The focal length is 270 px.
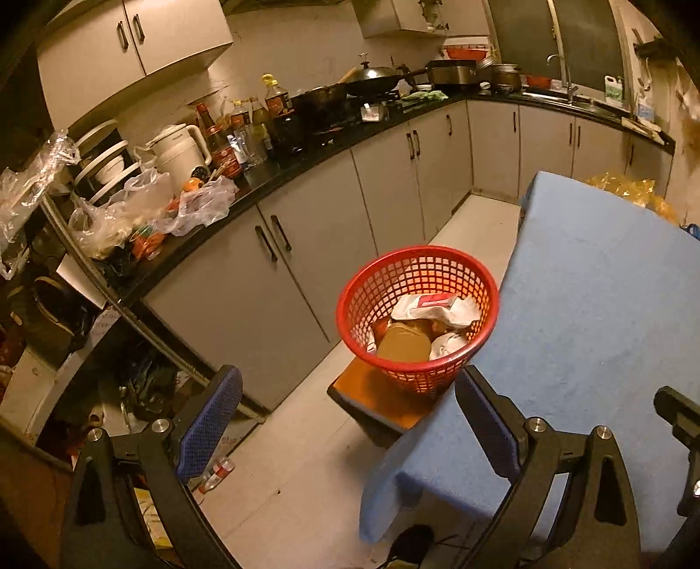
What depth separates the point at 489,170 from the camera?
1.545m

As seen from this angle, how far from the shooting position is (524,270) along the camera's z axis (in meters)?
0.317

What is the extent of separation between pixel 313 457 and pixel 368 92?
5.457 feet

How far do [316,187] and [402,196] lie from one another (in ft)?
1.658

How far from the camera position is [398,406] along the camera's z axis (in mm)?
409

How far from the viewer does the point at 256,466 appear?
86.9 cm

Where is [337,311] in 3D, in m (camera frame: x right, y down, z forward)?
(-0.014, 0.027, 0.350)

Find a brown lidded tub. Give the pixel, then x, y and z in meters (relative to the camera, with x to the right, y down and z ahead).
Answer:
(405,346), at (0.071, 0.069, 0.327)

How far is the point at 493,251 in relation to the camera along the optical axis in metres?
1.342

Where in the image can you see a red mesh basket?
[416, 307]

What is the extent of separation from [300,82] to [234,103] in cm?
48.3

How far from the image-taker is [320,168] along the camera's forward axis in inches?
30.40

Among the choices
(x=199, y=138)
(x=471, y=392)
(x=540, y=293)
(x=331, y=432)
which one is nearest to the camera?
(x=471, y=392)

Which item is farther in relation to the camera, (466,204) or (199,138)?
(466,204)

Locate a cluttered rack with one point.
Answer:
[66, 307]

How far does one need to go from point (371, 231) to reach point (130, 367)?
101.4cm

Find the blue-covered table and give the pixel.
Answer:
(591,328)

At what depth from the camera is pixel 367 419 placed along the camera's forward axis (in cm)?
44.2

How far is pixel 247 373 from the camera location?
2.787 ft

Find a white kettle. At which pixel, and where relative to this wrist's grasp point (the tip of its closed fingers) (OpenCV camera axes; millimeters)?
(180, 149), offset (-522, -473, 498)

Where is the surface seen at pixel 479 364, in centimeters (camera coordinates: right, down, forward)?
(13.7, 7.7, 25.0)

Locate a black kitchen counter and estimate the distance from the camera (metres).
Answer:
[306,162], 0.719 metres

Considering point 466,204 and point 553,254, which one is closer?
point 553,254
